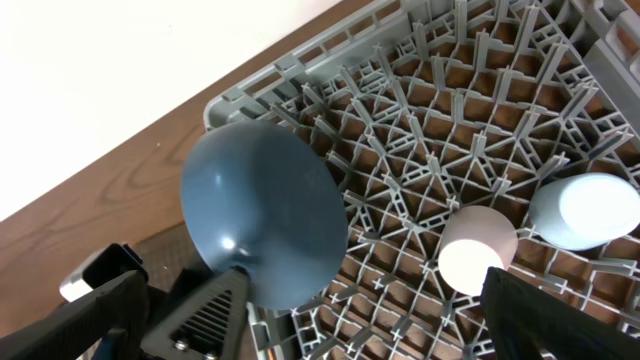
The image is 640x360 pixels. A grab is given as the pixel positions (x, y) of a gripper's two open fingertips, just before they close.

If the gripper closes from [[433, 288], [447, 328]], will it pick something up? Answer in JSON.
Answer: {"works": false, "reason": "slips"}

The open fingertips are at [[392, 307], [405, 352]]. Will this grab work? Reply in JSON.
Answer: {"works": true}

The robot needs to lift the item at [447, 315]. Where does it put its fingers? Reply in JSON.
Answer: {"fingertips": [[389, 349], [419, 312]]}

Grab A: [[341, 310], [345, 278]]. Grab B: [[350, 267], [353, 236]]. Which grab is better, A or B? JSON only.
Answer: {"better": "A", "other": "misses"}

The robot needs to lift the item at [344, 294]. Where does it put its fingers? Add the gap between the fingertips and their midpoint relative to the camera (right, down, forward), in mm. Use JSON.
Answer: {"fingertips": [[348, 278], [349, 311]], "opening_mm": 38, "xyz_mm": [39, 140, 391]}

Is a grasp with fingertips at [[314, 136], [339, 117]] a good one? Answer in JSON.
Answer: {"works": true}

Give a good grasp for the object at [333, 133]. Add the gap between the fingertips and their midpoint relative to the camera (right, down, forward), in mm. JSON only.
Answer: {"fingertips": [[316, 134], [337, 120]], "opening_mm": 35, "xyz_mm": [14, -71, 455]}

